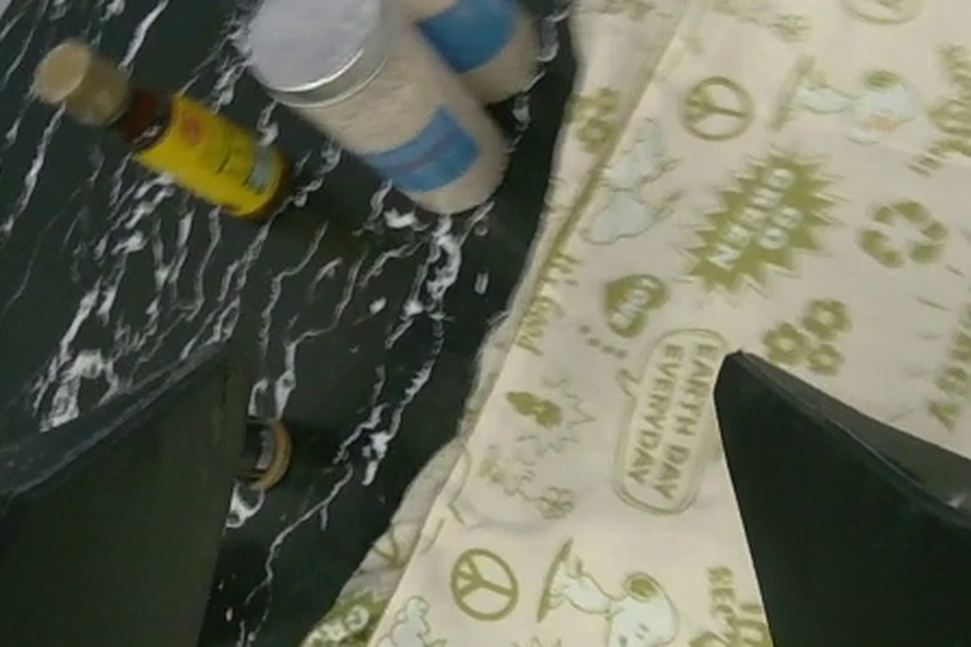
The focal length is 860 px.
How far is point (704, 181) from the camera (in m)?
0.379
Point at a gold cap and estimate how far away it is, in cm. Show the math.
Pixel: (75, 79)
Opposite edges: (65, 113), (102, 57)
Size in the image = √((102 - 65)² + (113 - 57)²) = 67 px
True size ≈ 2.9 cm
Distance from the camera = focal length × true size / size in the image = 860 × 2.9 / 67 = 37.2 cm
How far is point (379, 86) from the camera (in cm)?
33.3
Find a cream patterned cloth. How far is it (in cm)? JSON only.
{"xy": [882, 177], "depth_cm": 35.2}
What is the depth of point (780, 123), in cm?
38.0
